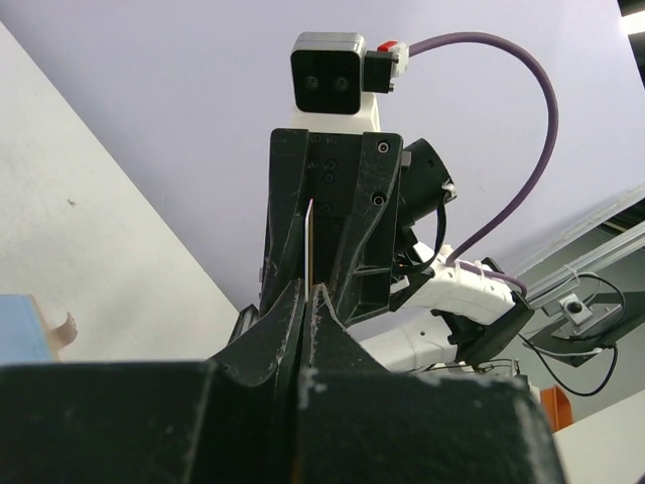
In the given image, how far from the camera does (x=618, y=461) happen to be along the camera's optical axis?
7.490 feet

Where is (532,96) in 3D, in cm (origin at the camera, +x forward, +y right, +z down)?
(75.1, 40.6, -28.8)

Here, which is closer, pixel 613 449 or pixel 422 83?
pixel 422 83

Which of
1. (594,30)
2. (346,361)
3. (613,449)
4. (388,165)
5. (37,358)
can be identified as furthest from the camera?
(613,449)

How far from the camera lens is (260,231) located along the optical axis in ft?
2.552

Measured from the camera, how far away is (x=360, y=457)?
0.029m

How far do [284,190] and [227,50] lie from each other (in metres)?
0.569

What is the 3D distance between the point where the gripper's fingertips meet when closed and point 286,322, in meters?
0.048

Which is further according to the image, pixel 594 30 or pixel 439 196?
pixel 594 30

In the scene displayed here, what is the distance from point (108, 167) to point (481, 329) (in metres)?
0.635

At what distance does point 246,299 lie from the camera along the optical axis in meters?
0.824

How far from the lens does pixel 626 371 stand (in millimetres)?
2643

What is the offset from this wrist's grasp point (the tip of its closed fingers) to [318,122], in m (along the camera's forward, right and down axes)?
(0.101, 0.004, -0.096)

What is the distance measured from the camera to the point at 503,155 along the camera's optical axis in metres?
0.789

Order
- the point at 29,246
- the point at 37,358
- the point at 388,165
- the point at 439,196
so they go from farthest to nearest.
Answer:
the point at 29,246
the point at 37,358
the point at 439,196
the point at 388,165

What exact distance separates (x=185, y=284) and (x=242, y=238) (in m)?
0.153

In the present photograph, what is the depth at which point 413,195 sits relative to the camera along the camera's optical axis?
298mm

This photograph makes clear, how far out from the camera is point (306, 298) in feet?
0.418

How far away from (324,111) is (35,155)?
471 mm

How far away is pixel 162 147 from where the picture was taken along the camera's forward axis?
2.367 ft

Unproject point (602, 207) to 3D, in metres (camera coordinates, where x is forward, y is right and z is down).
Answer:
(0.840, 0.604, -0.084)

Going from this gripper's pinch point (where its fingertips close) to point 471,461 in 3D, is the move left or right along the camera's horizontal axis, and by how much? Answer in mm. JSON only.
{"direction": "right", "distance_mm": 16}

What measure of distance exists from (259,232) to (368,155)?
57.9cm

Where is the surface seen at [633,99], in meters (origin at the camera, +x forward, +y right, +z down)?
(0.770, 0.615, -0.289)

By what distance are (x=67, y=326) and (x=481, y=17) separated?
0.786 m

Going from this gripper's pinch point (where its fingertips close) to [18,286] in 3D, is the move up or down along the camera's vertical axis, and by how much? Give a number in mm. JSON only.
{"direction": "down", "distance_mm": 23}

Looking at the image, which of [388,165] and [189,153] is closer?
[388,165]
